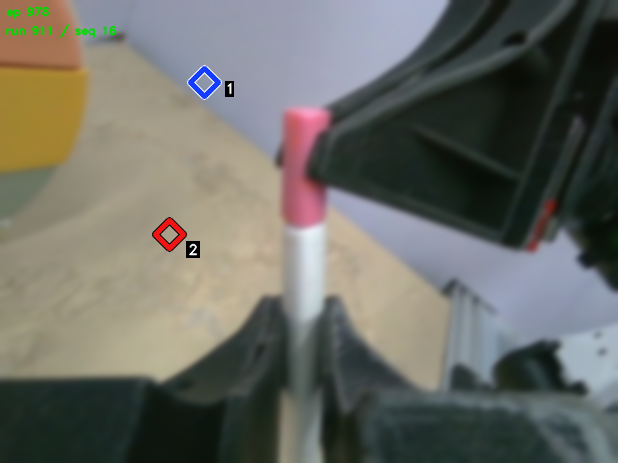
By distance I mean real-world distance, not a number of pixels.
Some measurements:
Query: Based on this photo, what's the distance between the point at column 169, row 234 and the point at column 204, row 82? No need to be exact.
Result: 37 cm
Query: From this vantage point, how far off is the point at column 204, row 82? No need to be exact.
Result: 73 cm
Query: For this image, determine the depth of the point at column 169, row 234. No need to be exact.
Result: 46 cm
